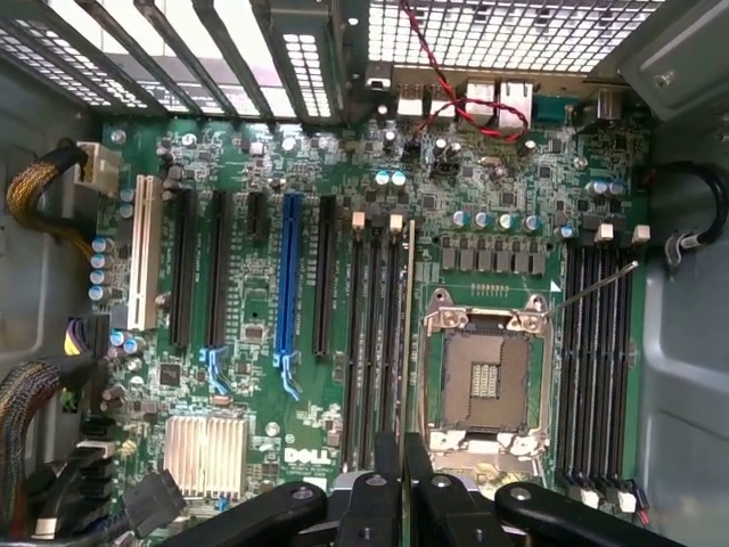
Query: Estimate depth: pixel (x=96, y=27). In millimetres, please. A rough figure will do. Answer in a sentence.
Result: In camera coordinates, pixel (x=96, y=27) has a depth of 174 mm.
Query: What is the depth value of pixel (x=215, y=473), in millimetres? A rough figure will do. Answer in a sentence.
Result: The range from the camera to pixel (x=215, y=473) is 255 mm.
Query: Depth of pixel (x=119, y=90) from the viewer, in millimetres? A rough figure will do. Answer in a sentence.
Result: In camera coordinates, pixel (x=119, y=90) has a depth of 229 mm.
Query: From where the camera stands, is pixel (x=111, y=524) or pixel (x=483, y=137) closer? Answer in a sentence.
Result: Checking pixel (x=111, y=524) against pixel (x=483, y=137), the one with less depth is pixel (x=111, y=524).
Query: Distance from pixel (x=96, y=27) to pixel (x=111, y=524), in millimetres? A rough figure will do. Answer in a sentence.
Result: The distance from pixel (x=111, y=524) to pixel (x=96, y=27) is 207 mm.
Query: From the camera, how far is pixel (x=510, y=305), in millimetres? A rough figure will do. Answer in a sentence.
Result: From where the picture was taken, pixel (x=510, y=305) is about 262 mm away.
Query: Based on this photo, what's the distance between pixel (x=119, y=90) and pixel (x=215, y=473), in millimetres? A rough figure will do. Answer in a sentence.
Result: Between pixel (x=119, y=90) and pixel (x=215, y=473), the distance is 214 mm.
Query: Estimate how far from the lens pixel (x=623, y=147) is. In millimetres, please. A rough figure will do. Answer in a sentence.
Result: The camera is separated from pixel (x=623, y=147) by 263 mm.
